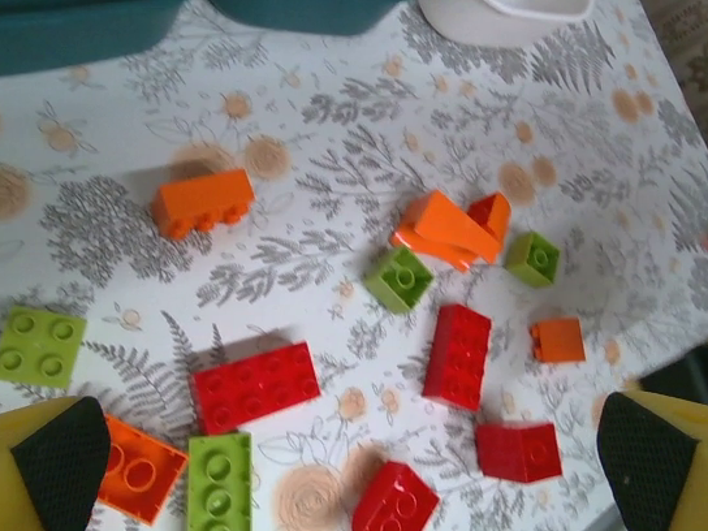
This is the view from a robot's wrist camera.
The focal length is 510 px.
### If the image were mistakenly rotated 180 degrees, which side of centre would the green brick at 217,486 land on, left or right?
right

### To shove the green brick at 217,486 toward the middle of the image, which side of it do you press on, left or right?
left

